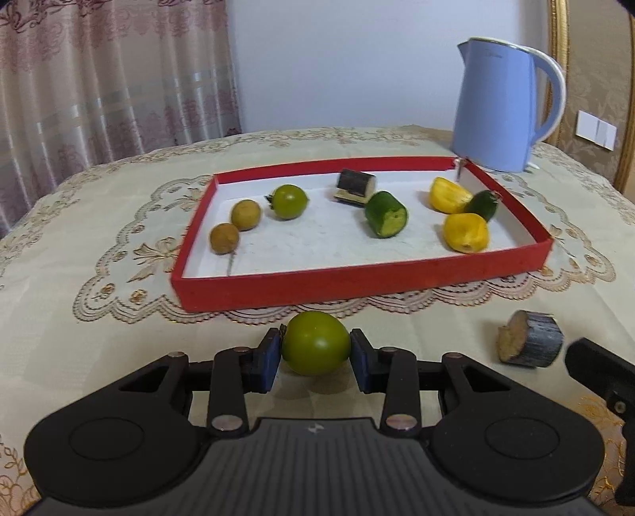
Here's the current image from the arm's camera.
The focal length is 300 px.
A list sorted from nearest to farthest from the camera puts the blue electric kettle before the green tomato at pixel (316, 343). Is that order wrong or correct? wrong
In 'the green tomato at pixel (316, 343) is ___ the camera than the blue electric kettle', which phrase, farther from or closer to, would make the sentence right? closer to
Tap the blue electric kettle on its left side, camera view. Does the blue electric kettle end up closer or farther, relative to the green tomato at pixel (316, 343)? farther
From the camera's view, which side of the green tomato at pixel (316, 343) should you push, left or right, to slide it away from the blue electric kettle? right
